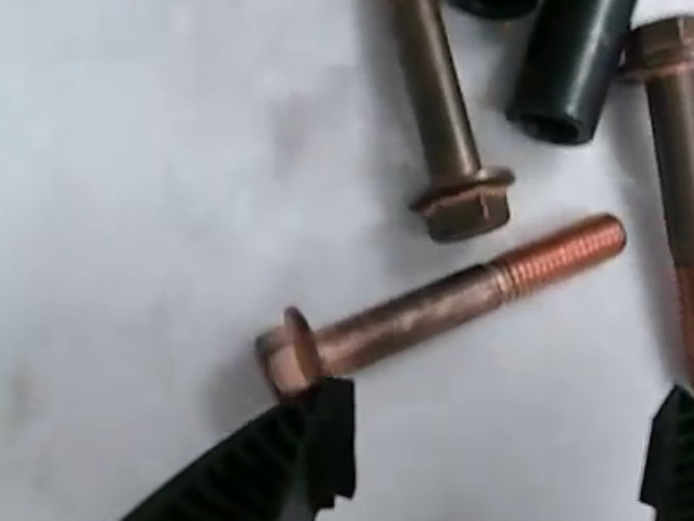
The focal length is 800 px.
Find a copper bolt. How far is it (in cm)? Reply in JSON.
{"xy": [438, 300], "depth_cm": 14.5}
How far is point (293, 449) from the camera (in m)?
0.114
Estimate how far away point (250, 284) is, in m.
0.149
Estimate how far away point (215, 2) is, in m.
0.152
